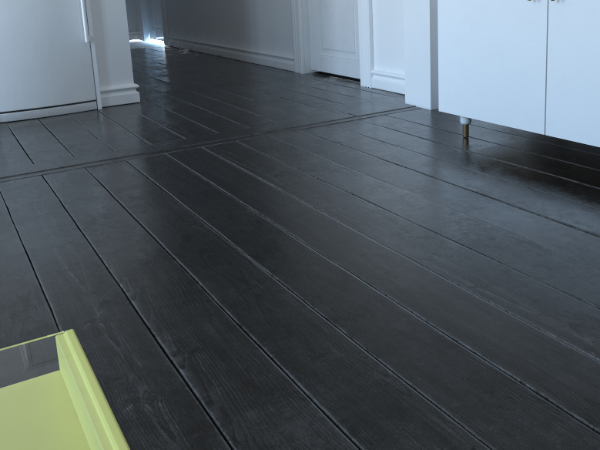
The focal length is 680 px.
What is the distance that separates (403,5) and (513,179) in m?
1.58

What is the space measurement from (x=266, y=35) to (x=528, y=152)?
3331mm

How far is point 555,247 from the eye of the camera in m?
1.86

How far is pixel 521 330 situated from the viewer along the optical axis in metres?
1.48

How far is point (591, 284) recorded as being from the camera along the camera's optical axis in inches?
65.0

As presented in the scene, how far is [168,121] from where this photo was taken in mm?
3686

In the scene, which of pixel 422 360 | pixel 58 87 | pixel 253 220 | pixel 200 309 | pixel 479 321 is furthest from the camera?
pixel 58 87

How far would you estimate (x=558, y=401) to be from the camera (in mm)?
1249

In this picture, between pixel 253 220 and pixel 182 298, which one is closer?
pixel 182 298

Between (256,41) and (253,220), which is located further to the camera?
(256,41)

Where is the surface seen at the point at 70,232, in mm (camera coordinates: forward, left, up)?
(2162, 720, -21)

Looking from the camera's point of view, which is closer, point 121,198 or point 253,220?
point 253,220

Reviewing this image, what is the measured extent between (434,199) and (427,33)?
1532 millimetres

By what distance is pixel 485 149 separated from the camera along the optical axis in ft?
9.21

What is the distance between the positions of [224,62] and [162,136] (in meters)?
2.89

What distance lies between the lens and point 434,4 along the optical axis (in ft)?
11.2

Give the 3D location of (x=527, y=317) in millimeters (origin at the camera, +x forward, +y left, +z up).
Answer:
(1525, -497, -197)

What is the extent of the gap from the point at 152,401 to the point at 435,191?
1341 millimetres

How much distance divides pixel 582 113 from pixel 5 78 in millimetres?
3087

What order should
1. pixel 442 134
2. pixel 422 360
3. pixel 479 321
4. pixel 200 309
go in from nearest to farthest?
1. pixel 422 360
2. pixel 479 321
3. pixel 200 309
4. pixel 442 134

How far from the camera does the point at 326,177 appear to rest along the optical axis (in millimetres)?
2558

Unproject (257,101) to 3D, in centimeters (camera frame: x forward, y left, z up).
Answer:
(411, 26, 76)

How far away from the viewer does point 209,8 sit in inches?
257
